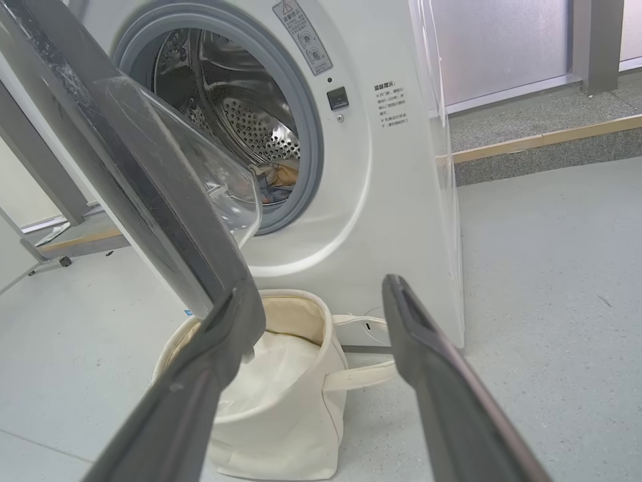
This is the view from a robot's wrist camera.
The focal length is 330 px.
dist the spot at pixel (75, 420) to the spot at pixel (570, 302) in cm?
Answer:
116.3
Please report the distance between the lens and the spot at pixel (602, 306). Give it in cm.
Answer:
59.4
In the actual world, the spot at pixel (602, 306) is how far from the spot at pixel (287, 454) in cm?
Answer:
60.4
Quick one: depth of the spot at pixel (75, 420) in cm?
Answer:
81.5
